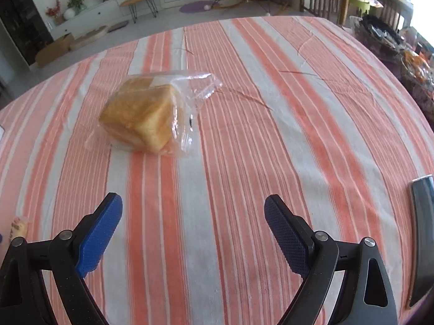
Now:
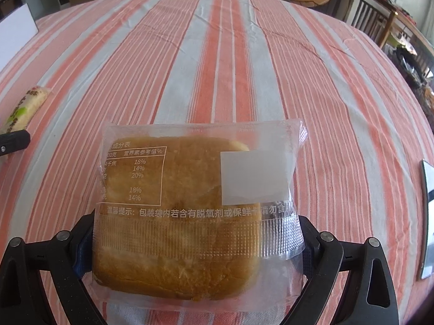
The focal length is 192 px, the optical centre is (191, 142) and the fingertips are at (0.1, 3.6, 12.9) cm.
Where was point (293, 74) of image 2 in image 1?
[227, 155]
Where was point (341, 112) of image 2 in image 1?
[290, 189]
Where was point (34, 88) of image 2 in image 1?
[15, 220]
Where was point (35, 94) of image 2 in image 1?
[17, 228]
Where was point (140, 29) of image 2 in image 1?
[78, 132]
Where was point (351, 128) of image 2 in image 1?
[303, 206]
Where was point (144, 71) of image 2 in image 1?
[86, 196]
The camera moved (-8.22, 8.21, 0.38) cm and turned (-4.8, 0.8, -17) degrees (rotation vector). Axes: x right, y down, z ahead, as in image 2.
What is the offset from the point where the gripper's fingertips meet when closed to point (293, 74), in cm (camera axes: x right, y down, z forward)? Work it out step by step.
Same point in image 1: (227, 155)
Lens distortion: too large to triangulate
Depth by eye ≈ 17.8 cm
Right of the camera ≈ 11.1 cm
Down from the camera ≈ -7.4 cm
From the fingertips = (right, down, depth) - fingertips = (11.1, -7.4, 17.8) - (0.1, 3.6, 12.9) = (11.0, -11.0, 4.9) cm
Is that point where the fingertips would close? no
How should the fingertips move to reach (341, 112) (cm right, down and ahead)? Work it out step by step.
Same point in image 1: (290, 189)
Lens distortion: too large to triangulate
Depth by eye ≈ 15.0 cm
Right of the camera ≈ 15.3 cm
Down from the camera ≈ -3.1 cm
From the fingertips = (right, down, depth) - fingertips = (15.3, -3.1, 15.0) - (0.1, 3.6, 12.9) = (15.2, -6.7, 2.1) cm
Is that point where the fingertips would close? no
